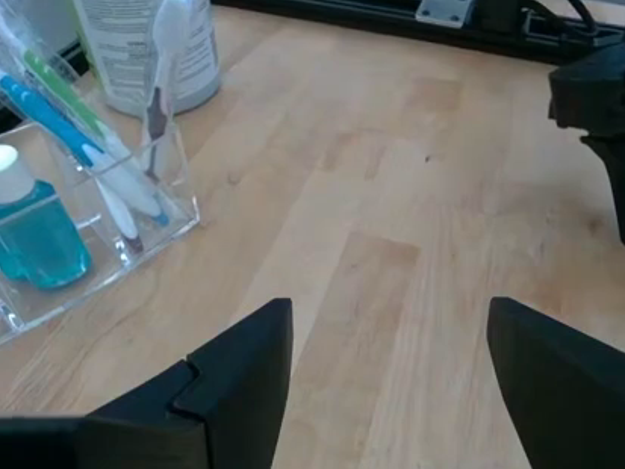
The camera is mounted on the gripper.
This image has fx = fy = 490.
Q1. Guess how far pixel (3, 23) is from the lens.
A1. 25 centimeters or so.

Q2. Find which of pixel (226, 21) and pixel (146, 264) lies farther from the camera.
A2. I think pixel (226, 21).

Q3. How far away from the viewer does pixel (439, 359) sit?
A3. Its depth is about 27 centimeters.

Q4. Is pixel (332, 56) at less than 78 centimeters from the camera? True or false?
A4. true

